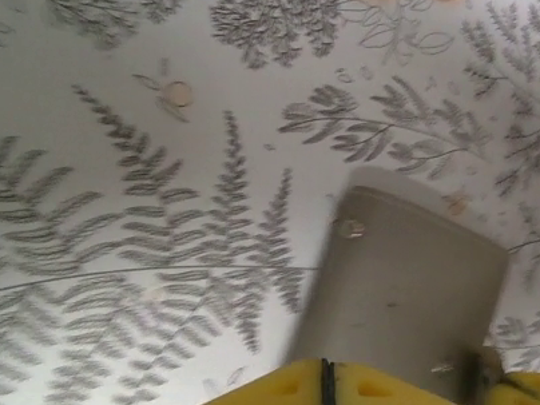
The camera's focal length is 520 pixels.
> Work out how far pixel (358, 27) is from the camera's viewpoint. Give it in millimetres.
185 millimeters
> Work out how far pixel (96, 92) is from the camera's viewpoint. Give it in millimetres.
143 millimeters
> Work out how far pixel (465, 150) is from the camera's viewpoint. Give it in millimetres.
218 millimeters
> Work out how far pixel (473, 175) is from the camera's viewpoint. Give it in millimetres.
222 millimeters
